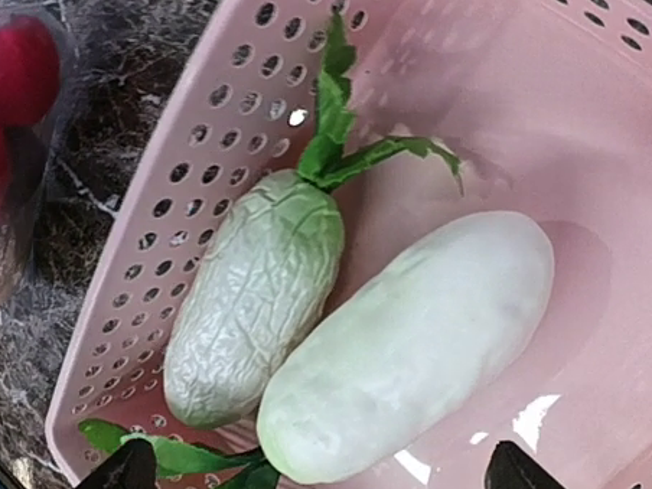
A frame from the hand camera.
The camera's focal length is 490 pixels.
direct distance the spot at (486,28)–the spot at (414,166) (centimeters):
6.2
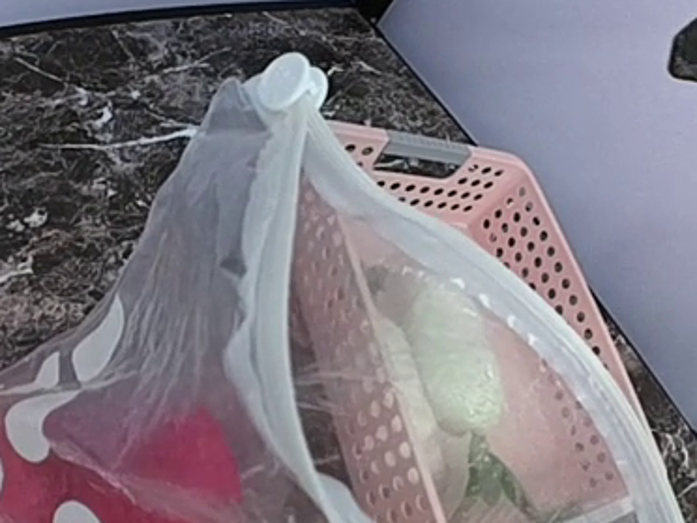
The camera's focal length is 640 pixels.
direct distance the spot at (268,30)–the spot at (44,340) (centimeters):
38.8
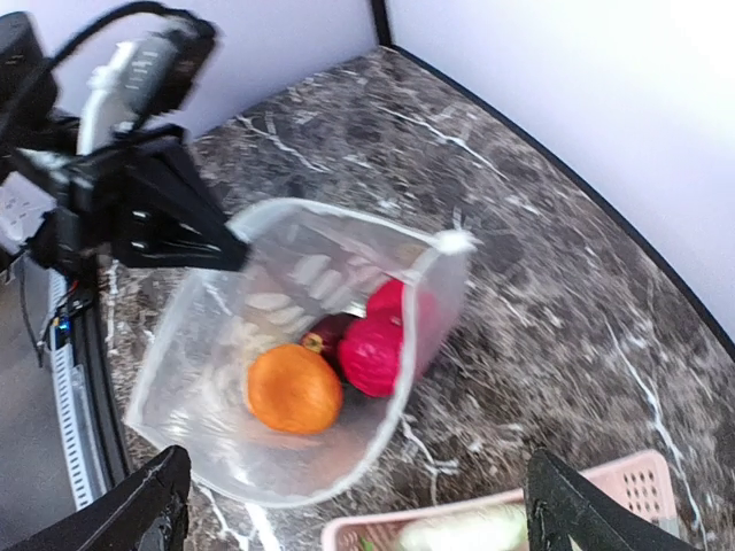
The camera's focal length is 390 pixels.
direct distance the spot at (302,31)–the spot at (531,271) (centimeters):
63.3
